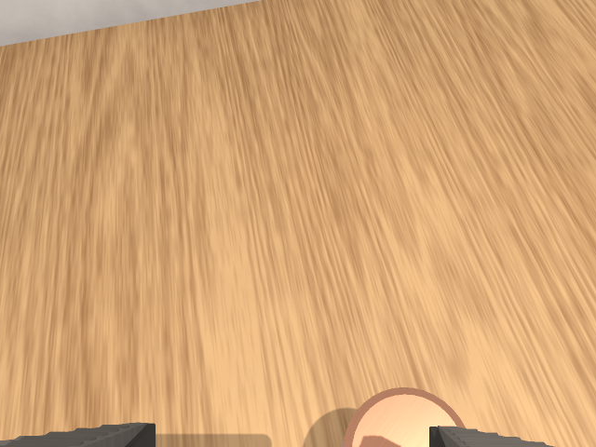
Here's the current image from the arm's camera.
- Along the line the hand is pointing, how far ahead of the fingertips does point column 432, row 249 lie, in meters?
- 0.268 meters forward.
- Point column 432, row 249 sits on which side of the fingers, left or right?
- I'd say right.
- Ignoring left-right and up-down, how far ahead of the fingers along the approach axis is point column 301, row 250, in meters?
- Around 0.271 meters forward.
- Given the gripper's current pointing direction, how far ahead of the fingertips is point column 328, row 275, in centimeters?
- I'd say 25.8 centimeters.
